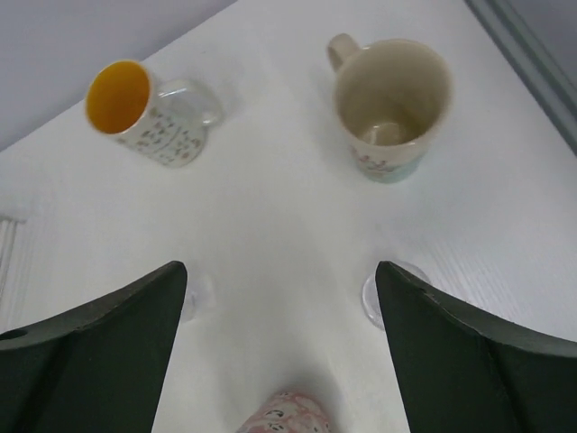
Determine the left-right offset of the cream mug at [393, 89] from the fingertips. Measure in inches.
4.1 in to the right
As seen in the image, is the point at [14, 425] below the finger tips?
yes
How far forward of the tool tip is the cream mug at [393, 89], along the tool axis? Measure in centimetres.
22.8 cm
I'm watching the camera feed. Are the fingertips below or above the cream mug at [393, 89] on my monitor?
below
